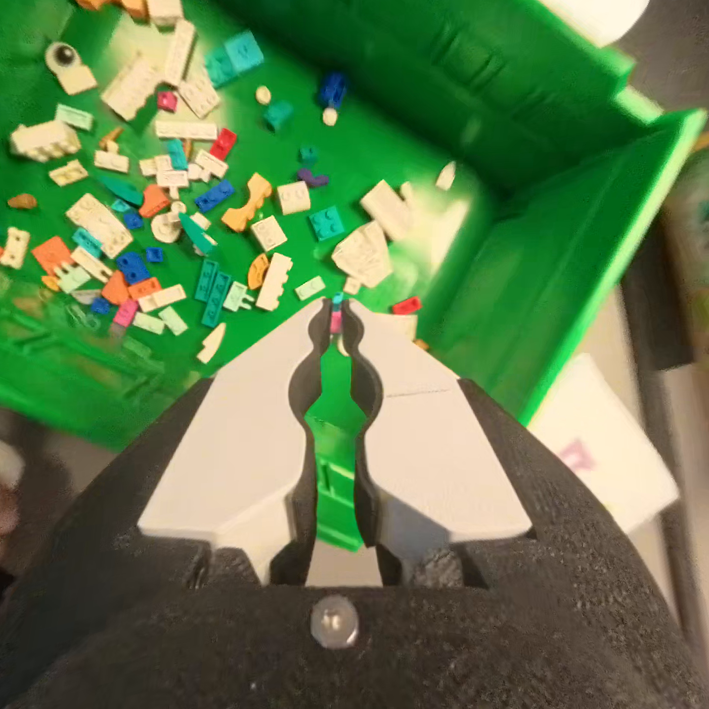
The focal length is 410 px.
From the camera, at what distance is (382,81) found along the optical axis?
21.1 cm

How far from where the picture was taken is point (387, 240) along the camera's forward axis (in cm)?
24.4

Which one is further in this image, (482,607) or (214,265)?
(214,265)

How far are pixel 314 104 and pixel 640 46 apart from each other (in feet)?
0.676

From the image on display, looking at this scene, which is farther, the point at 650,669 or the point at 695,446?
the point at 695,446

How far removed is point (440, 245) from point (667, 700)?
22.7cm

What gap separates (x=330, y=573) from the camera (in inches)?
10.98

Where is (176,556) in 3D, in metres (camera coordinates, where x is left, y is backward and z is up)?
(0.027, -0.061, -0.030)

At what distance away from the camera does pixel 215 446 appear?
3.11 inches

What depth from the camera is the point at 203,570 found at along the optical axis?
60 mm

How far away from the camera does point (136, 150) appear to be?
21.4 cm

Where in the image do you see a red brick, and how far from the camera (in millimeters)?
[406,305], 248 millimeters

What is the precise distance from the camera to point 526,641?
51mm

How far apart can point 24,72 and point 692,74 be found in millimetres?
385

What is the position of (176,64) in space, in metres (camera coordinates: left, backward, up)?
(0.095, -0.206, 0.154)

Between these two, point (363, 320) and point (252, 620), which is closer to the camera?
point (252, 620)

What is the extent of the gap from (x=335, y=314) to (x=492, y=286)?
120 millimetres

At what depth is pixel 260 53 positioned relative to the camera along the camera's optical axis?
0.212 metres
